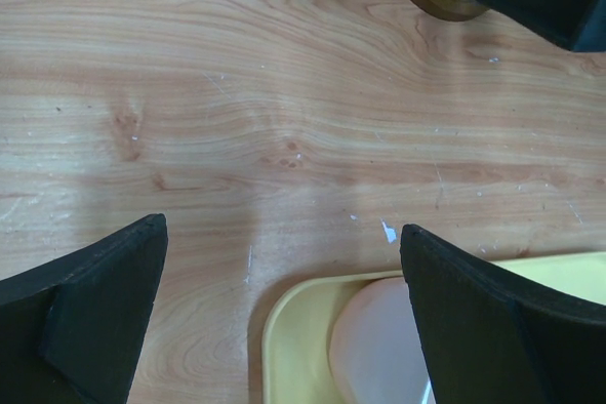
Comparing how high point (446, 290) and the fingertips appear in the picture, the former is lower.
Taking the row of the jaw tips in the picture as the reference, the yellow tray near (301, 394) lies below it.
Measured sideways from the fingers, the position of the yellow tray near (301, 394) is 0.4 in right.
